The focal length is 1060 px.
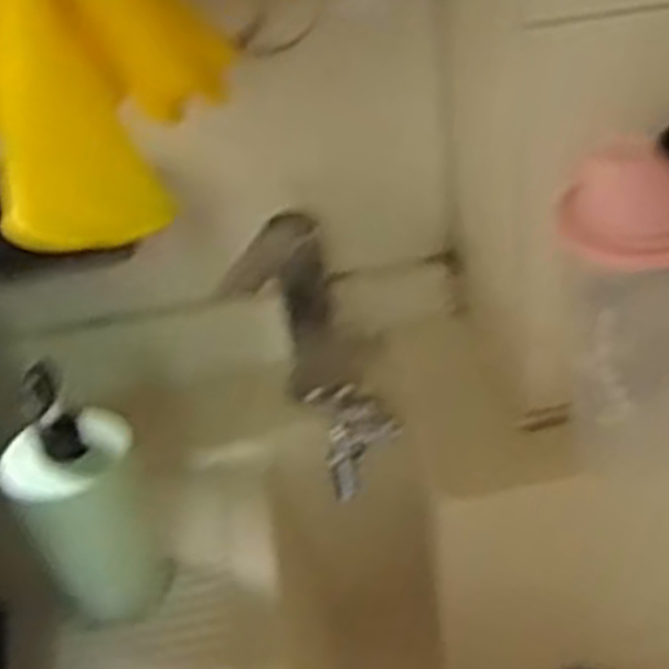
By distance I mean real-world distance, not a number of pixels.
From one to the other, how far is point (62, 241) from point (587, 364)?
32.5cm

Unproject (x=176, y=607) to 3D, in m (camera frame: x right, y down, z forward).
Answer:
(-0.109, 0.193, 0.756)

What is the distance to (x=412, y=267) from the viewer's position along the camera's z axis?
948 mm

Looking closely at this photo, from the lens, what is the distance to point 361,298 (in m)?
0.939

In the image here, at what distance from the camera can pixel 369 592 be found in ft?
2.723

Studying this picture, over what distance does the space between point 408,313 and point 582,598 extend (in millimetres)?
288

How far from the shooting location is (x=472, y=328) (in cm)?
91.6

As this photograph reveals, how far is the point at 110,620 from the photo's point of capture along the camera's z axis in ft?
2.432

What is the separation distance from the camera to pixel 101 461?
2.233ft

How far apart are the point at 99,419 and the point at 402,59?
38.9 centimetres

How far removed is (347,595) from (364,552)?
3.6cm

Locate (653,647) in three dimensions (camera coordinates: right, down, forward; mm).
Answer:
(254, 251, 805)

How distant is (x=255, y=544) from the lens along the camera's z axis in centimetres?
79.5

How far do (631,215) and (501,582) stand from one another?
36.3 cm

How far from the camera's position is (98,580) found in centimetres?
74.7

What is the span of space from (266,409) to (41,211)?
304 millimetres

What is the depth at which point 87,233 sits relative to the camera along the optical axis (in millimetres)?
655

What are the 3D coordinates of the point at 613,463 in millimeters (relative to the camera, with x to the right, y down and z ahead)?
(196, 90, 723)
